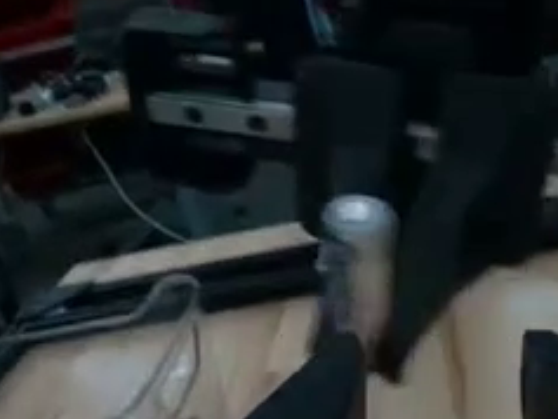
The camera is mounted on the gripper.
Point (90, 67) has a depth from the camera of two hundred ninety-five centimetres.
Looking at point (8, 274) and point (22, 328), the one further back is point (8, 274).
As for point (227, 269) and point (107, 151), the farther away is point (107, 151).
Of the pair point (140, 373) and point (549, 128), the one farther out is point (140, 373).
Point (90, 67) lies at a distance from point (22, 328) of about two hundred thirty-five centimetres.
